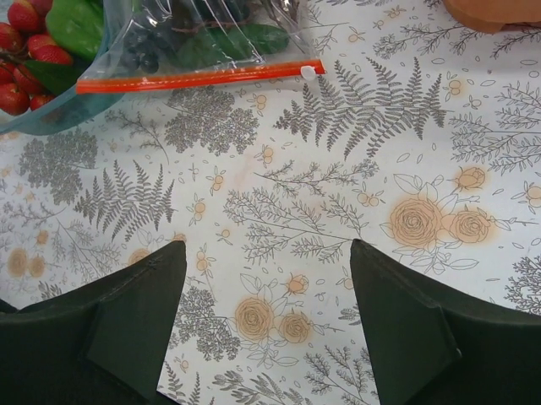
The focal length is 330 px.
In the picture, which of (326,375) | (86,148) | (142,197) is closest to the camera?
(326,375)

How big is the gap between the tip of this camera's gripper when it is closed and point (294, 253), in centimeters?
16.7

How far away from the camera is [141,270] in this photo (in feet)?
0.34

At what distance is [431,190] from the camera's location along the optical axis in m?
0.28

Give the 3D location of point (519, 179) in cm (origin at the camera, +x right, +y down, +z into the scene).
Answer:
(19.4, -2.1, 25.6)

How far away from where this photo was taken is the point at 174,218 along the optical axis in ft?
1.21

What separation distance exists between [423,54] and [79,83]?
1.082 feet

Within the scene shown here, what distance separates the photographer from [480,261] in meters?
0.26

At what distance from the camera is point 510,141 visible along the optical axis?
0.862 feet

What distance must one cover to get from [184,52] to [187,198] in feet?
0.49

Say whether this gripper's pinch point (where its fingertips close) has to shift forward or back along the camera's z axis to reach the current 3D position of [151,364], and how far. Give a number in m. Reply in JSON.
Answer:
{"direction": "back", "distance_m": 0.041}

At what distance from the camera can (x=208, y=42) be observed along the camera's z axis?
0.33 meters

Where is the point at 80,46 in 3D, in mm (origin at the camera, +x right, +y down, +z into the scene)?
(-222, -187, 384)

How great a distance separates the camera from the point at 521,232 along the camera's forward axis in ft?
0.82

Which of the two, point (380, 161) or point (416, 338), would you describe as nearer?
point (416, 338)

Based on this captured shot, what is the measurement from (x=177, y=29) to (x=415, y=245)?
29.3 centimetres

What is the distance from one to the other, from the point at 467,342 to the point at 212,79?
0.33 meters

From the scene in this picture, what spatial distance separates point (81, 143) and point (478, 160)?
0.46 metres

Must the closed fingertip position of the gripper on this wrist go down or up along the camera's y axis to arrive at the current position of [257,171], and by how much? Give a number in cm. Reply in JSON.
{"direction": "up", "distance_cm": 5.4}

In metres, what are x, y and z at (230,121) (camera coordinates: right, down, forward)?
(-0.044, -0.093, 0.360)

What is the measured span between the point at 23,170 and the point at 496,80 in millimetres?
586

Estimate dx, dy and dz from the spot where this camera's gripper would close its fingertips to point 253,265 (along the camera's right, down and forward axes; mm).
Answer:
(-16, 39, 177)

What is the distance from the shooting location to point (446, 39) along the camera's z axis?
292 millimetres

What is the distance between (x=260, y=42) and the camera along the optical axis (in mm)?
323

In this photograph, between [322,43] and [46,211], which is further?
[46,211]

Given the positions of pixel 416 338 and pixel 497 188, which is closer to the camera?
pixel 416 338

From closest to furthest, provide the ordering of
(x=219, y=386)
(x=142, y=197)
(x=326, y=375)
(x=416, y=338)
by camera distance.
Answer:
(x=416, y=338) < (x=326, y=375) < (x=219, y=386) < (x=142, y=197)
